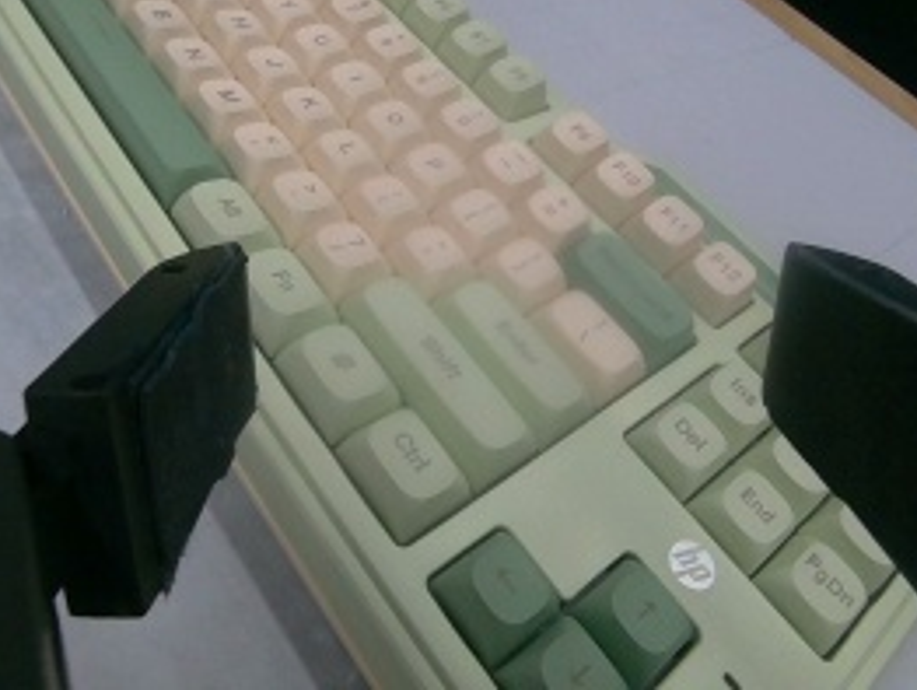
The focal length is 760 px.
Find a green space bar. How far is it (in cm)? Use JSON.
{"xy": [176, 159], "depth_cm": 17.9}
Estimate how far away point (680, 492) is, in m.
0.163
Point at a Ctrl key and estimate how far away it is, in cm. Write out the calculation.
Location: (393, 453)
Edges: (371, 425), (437, 520)
Apparent span = sqrt((437 - 371)^2 + (520 - 425)^2) = 116 px
Real span ≈ 2.2 cm
Distance = focal length * real span / apparent span = 760 * 2.2 / 116 = 14.4 cm
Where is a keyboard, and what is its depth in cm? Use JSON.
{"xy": [558, 523], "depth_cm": 15.1}
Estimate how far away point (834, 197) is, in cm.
31.9
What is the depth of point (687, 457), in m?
0.164
